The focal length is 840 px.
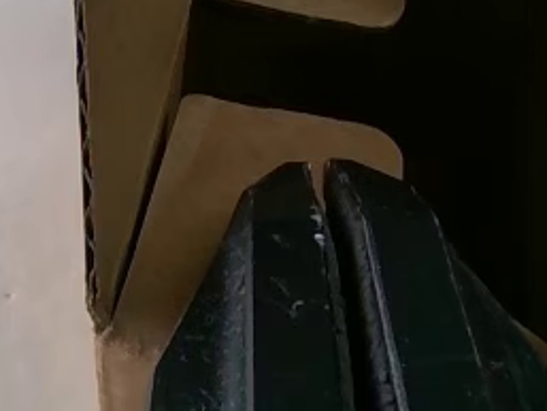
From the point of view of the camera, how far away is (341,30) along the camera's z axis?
14.0 cm

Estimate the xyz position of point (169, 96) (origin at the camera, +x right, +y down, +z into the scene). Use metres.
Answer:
(-0.014, -0.015, 0.114)

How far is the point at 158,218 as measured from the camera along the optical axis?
0.332 ft

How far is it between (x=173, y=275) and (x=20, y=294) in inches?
3.12

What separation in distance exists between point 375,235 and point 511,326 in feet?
0.044

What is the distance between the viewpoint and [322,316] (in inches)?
2.61

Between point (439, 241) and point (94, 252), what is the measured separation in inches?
1.36

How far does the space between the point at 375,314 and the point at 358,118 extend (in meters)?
0.094

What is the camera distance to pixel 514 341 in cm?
6.8

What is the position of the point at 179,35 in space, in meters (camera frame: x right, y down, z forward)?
(-0.013, -0.025, 0.119)

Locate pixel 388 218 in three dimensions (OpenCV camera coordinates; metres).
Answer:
(0.010, 0.001, 0.077)

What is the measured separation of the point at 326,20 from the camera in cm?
13.0

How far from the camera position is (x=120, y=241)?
0.304 ft

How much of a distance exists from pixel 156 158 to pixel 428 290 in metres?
0.049

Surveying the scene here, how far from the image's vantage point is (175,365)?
2.60 inches

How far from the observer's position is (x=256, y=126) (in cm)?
11.4

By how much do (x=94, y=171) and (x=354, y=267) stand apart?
28 mm

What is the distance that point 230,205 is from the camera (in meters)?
0.103
